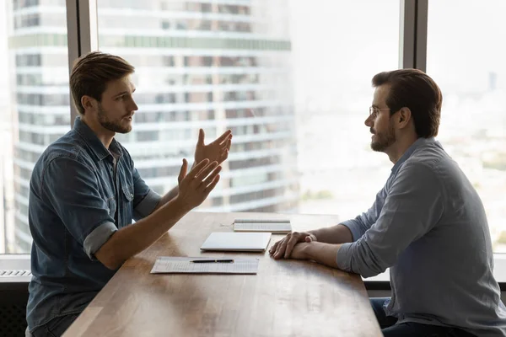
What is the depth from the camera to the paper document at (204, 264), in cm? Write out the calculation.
Edge pixels: (153, 265), (258, 266)
True size across the view ≈ 31.7 cm
Size in the image = √((258 - 153)² + (266 - 265)²) = 105 px
Focal length ≈ 640 px
Distance = focal length × true size / size in the image = 640 × 31.7 / 105 = 193.2 cm
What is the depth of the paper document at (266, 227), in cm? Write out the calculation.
Edge pixels: (233, 226), (291, 227)
True size across the view ≈ 23.1 cm
Size in the image = √((291 - 233)² + (227 - 226)²) = 58 px
Distance = focal length × true size / size in the image = 640 × 23.1 / 58 = 254.9 cm
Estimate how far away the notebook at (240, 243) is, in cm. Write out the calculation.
Edge pixels: (204, 240), (269, 242)
True size across the view ≈ 22.7 cm
Size in the image = √((269 - 204)² + (242 - 240)²) = 65 px
Distance = focal length × true size / size in the image = 640 × 22.7 / 65 = 223.5 cm
